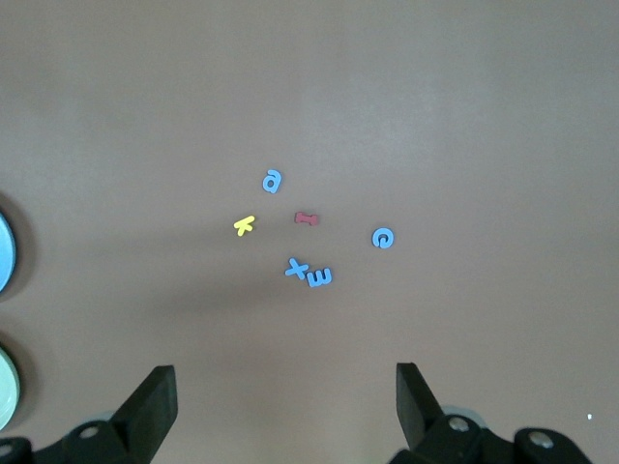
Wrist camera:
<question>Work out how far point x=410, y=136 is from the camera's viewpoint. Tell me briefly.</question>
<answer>55.6 cm.</answer>
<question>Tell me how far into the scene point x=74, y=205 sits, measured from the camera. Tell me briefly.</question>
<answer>58.1 cm from the camera.</answer>
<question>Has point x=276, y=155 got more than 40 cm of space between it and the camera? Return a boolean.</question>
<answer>True</answer>
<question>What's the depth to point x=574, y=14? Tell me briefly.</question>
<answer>52.3 cm, roughly.</answer>
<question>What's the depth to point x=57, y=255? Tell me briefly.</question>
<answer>Somewhere near 59.5 cm.</answer>
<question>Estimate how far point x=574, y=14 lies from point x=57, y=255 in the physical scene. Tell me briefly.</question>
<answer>85.4 cm or so.</answer>
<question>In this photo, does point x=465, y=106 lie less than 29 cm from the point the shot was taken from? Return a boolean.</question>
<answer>False</answer>
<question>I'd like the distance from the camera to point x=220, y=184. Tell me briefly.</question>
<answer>Approximately 57.2 cm.</answer>
